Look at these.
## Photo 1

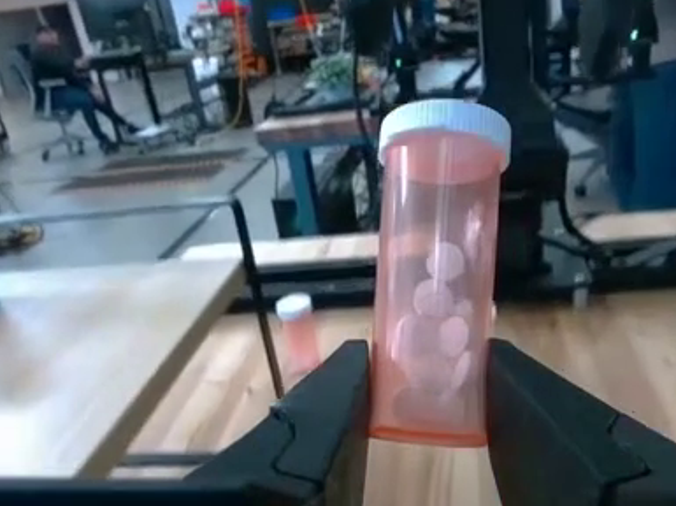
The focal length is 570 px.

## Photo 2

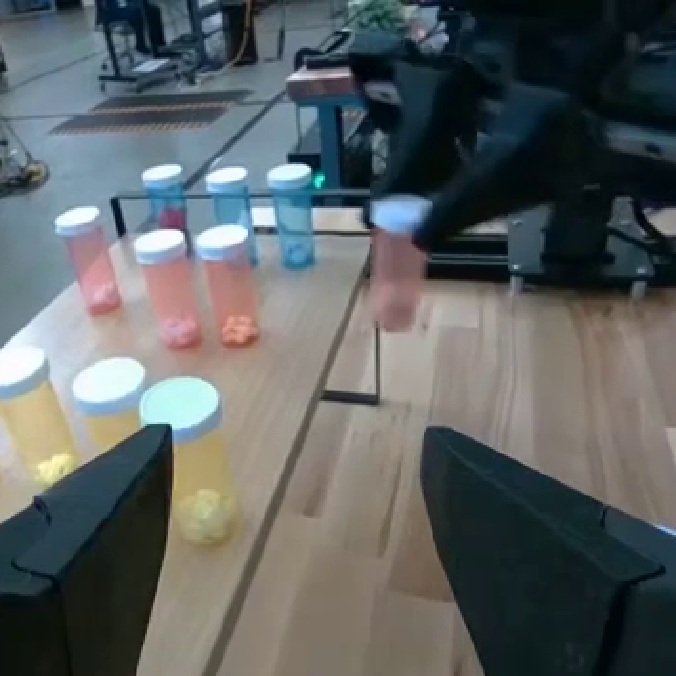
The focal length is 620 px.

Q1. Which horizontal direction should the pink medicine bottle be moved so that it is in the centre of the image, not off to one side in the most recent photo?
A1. right

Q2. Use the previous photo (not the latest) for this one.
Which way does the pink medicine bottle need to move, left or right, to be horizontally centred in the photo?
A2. left

